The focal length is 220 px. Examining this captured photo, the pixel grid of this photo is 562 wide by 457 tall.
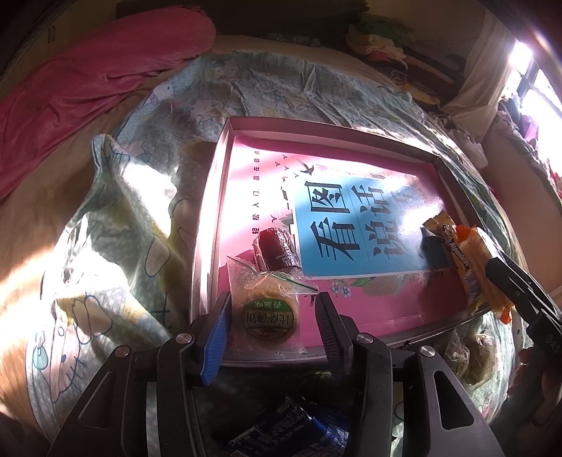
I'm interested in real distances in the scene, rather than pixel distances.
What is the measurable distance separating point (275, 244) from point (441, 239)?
18.8 centimetres

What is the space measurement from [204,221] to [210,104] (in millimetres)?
244

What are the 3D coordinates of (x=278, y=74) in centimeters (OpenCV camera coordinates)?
(0.3, -36.9, 37.9)

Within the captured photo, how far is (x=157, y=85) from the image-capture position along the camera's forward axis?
0.894 ft

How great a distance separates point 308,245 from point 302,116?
0.746ft

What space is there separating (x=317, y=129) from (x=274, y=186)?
0.319 feet

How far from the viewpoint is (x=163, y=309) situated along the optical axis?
120 mm

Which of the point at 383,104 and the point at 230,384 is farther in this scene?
the point at 383,104

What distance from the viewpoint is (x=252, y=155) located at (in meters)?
0.209

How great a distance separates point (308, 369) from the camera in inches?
3.73

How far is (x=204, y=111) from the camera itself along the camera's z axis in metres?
0.254

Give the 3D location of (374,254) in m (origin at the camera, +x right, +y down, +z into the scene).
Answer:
(0.081, 0.011, 0.168)

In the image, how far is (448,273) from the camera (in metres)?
0.167

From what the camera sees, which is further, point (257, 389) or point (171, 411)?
point (257, 389)

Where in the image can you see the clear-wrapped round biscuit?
[269,316]

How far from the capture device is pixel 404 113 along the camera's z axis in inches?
16.73

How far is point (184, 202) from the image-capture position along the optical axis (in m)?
0.161

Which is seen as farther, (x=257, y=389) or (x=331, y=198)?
(x=331, y=198)
